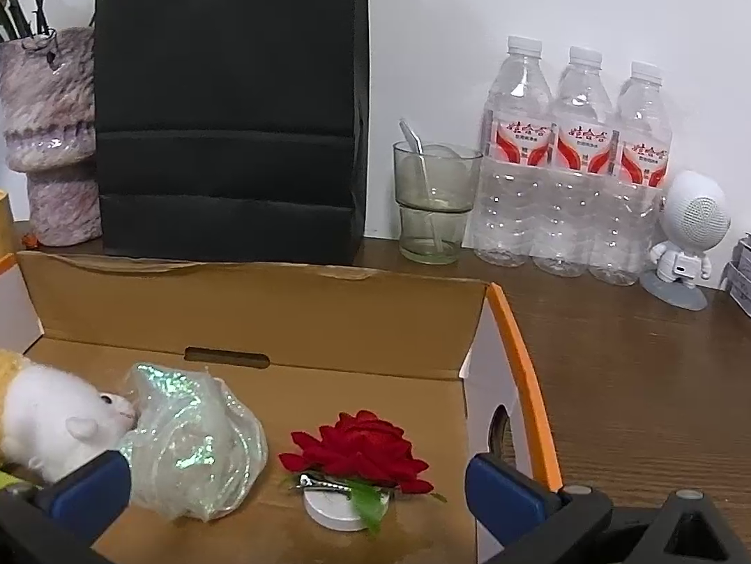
Which way should the camera pan to push the yellow-and-white plush toy at <20, 417> out of the frame as quickly as possible: left or right?
right
Suppose the red fabric rose at <355, 452> is to be moved into the yellow-and-white plush toy at <20, 417>'s column of the photo. Is the needed shift toward the left?
yes
For someone behind the camera facing the same way, is the shiny iridescent plastic bag at <194, 445> on their left-hand side?
yes
